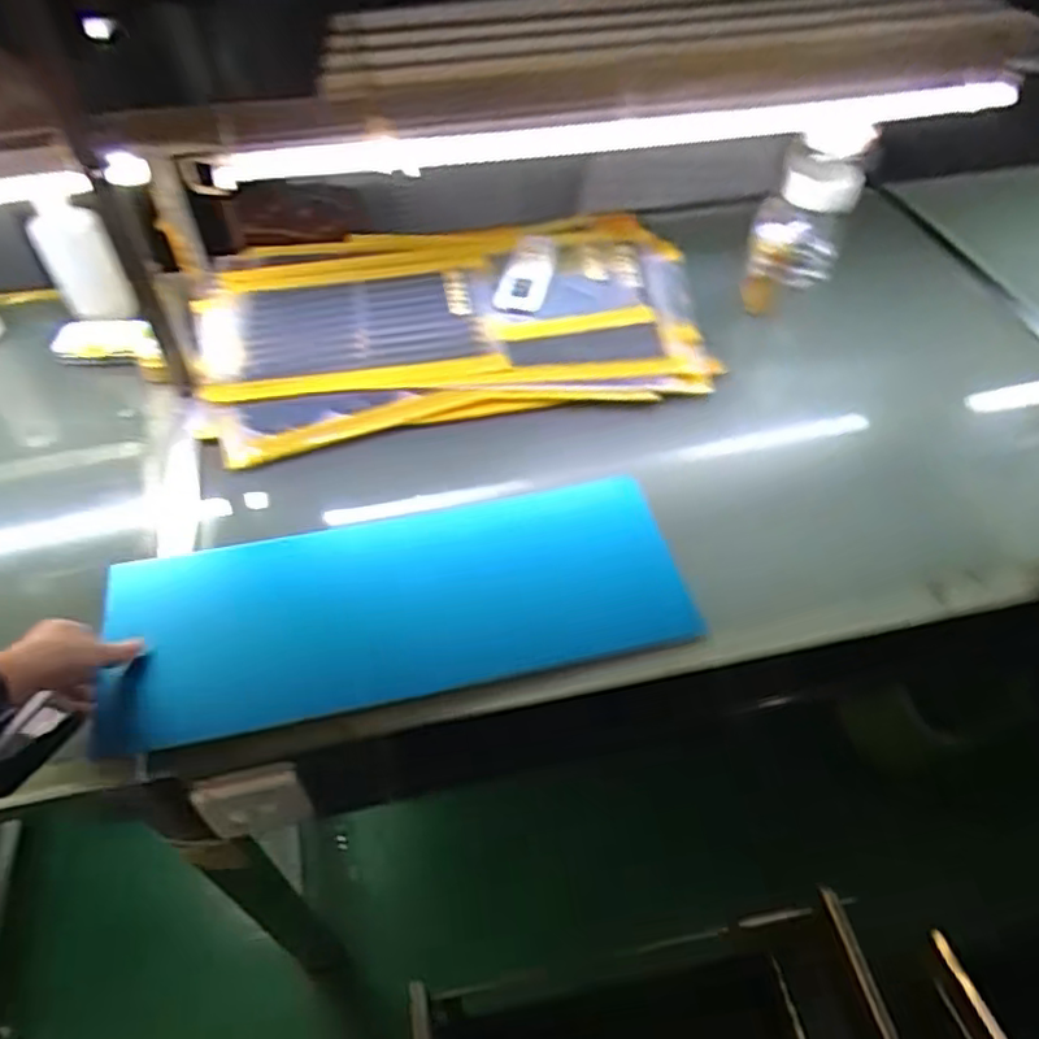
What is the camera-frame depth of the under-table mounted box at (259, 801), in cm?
68.8
